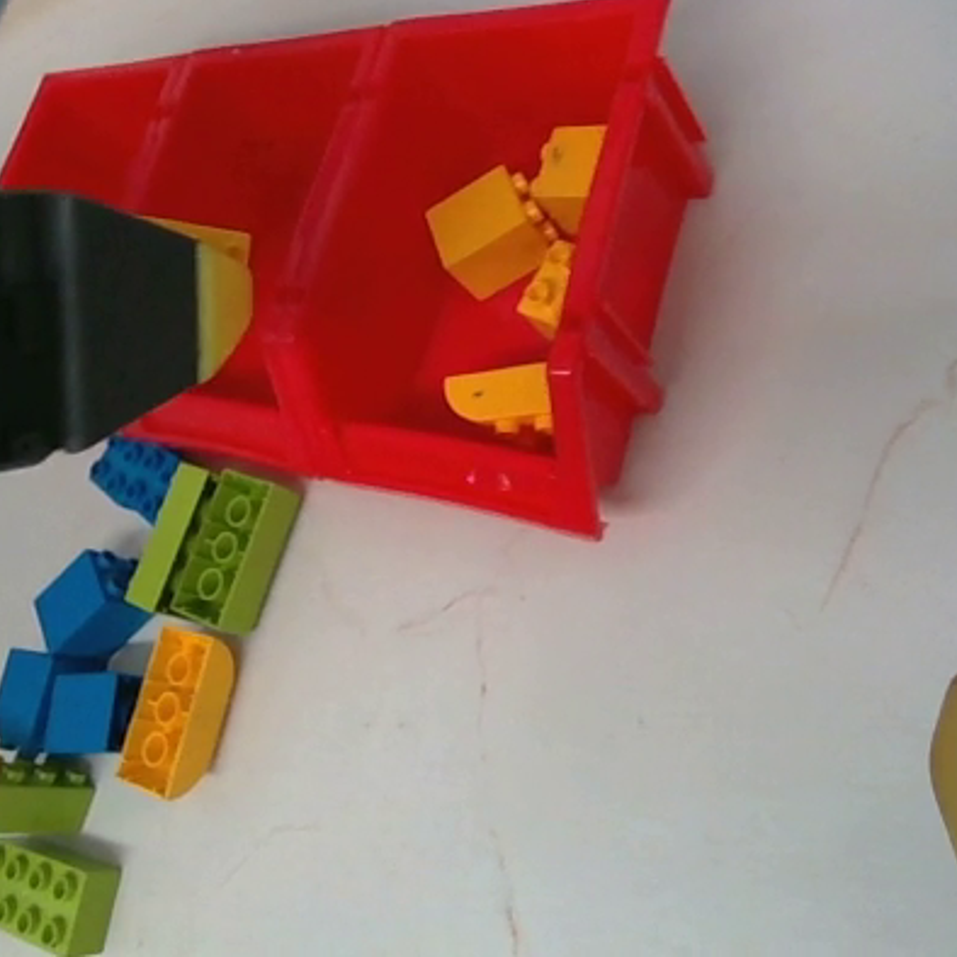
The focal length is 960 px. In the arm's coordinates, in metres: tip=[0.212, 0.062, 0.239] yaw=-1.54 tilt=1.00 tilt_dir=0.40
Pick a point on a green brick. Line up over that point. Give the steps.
Green brick: at (47, 895)
Spot straight below the gripper: (849, 783)
Gap right in the image ≈ -0.312 m
Gap up in the image ≈ -0.040 m
Image right, in the arm's axes = (cos(yaw), sin(yaw)) = (cos(-1.54), sin(-1.54)) = (0.031, -1.000)
Image up, in the arm's axes = (-sin(yaw), cos(yaw)) = (1.000, 0.031)
Move = gap right × image right + gap up × image up = -0.312 × (0.031, -1.000) + (-0.040) × (1.000, 0.031) = (-0.050, 0.311) m
Target = tip + move = (0.212, 0.062) + (-0.050, 0.311) = (0.162, 0.373) m
Distance to move = √((-0.050)² + 0.311²) = 0.315 m
Lined up already (within 0.02 m)? 0.315 ≥ 0.02, so no
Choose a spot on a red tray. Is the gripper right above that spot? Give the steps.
Red tray: at (397, 132)
Spot straight below the gripper: (849, 783)
Gap right in the image ≈ -0.122 m
Gap up in the image ≈ 0.239 m
Image right, in the arm's axes = (cos(yaw), sin(yaw)) = (cos(-1.54), sin(-1.54)) = (0.031, -1.000)
Image up, in the arm's axes = (-sin(yaw), cos(yaw)) = (1.000, 0.031)
Move = gap right × image right + gap up × image up = -0.122 × (0.031, -1.000) + 0.239 × (1.000, 0.031) = (0.235, 0.129) m
Target = tip + move = (0.212, 0.062) + (0.235, 0.129) = (0.447, 0.191) m
Distance to move = √(0.235² + 0.129²) = 0.268 m
Lined up (within 0.02 m)? 0.268 ≥ 0.02, so no
